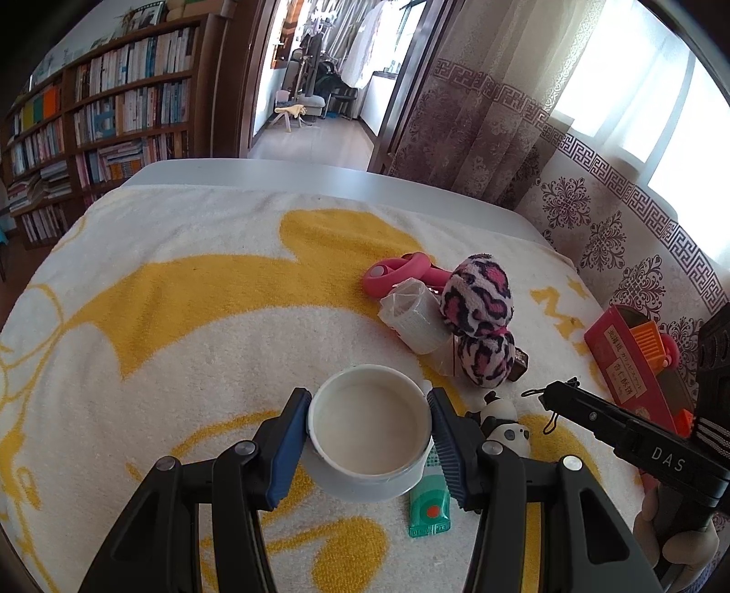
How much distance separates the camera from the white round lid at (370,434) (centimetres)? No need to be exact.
11 centimetres
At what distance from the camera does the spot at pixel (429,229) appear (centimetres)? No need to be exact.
33 centimetres
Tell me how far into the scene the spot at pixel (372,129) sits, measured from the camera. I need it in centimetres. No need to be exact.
312 centimetres
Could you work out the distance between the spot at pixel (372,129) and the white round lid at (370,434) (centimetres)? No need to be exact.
398 centimetres
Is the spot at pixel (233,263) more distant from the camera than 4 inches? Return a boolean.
true
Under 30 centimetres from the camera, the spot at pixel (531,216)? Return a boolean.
false
